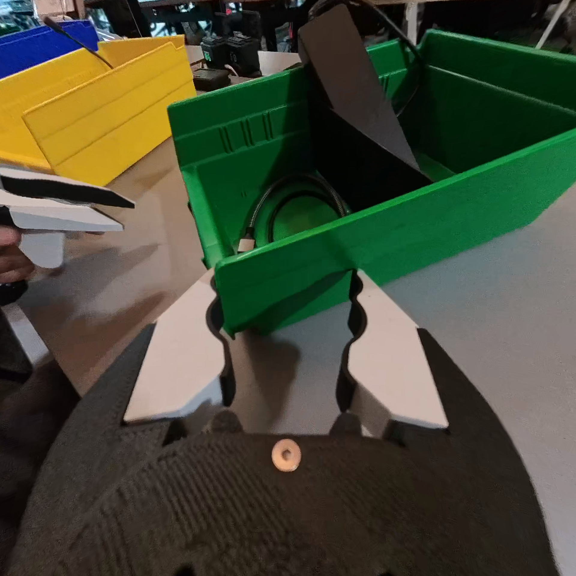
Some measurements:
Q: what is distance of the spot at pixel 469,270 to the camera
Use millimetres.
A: 202
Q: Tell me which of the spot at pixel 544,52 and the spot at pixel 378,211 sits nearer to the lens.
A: spot at pixel 378,211
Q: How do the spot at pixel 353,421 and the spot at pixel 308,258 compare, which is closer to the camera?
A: spot at pixel 353,421
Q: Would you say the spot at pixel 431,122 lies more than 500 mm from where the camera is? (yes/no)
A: no
